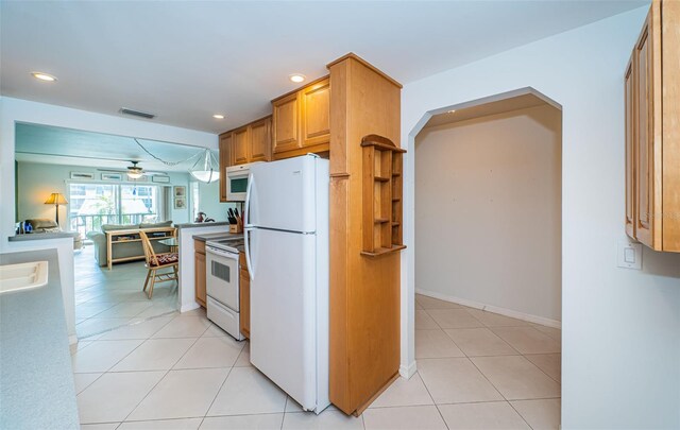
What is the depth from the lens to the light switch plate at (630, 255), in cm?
131.2
